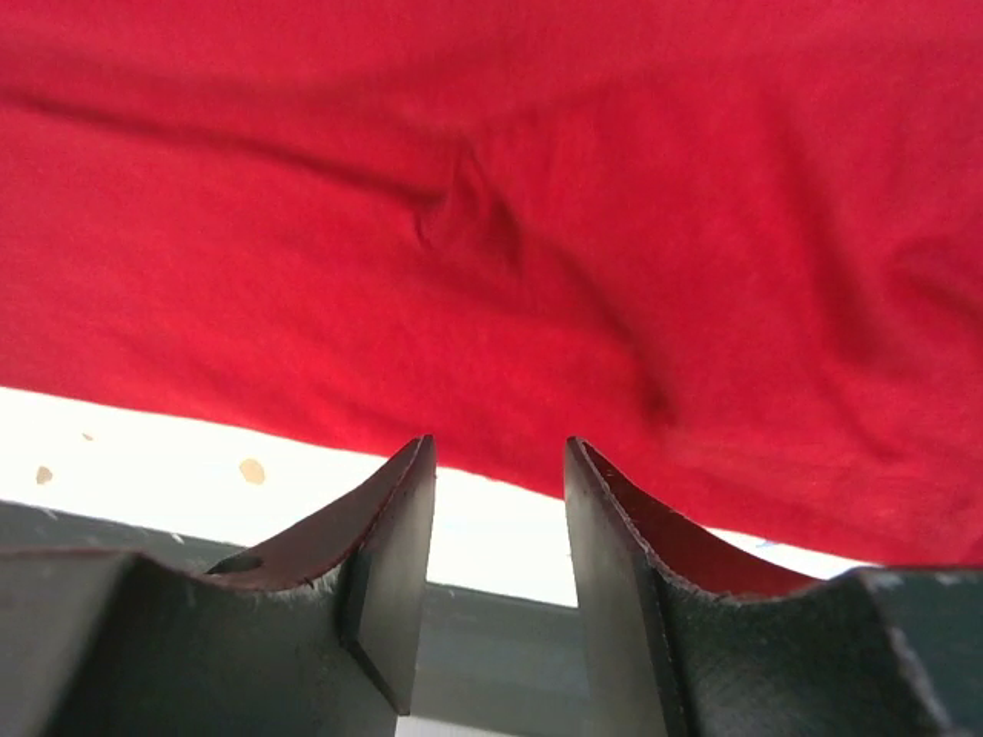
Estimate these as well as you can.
1. Current distance from fingertips to the maroon cloth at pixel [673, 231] (cm)?
About 8.0 cm from the maroon cloth.
